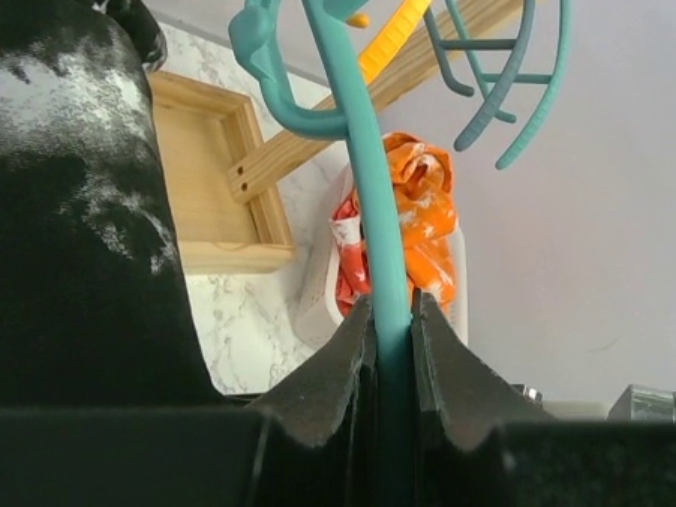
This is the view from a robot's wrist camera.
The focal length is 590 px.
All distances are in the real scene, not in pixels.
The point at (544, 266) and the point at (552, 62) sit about 33.3 cm from each other.
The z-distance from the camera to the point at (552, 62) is 91.2 cm.
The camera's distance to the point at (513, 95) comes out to 96.2 cm.
